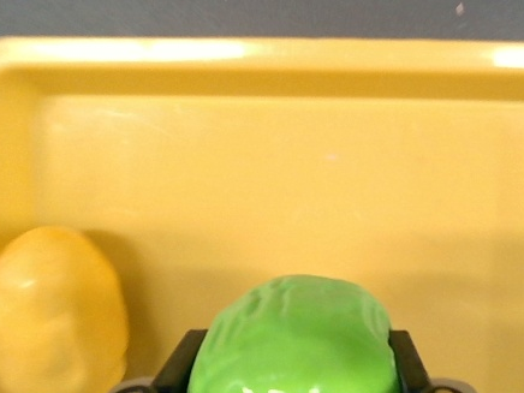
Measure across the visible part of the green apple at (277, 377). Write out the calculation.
True span ≈ 5.8 cm
Edges: (190, 377), (400, 377)
Span in the image = 400 - 190 = 210 px
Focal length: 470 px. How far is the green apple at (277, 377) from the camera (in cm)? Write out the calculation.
Depth = focal length × true span / span in the image = 470 × 5.8 / 210 = 13.0 cm
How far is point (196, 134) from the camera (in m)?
0.246
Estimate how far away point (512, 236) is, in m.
0.251
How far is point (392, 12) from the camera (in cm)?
24.1
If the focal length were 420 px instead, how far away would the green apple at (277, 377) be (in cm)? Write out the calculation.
Depth = focal length × true span / span in the image = 420 × 5.8 / 210 = 11.6 cm
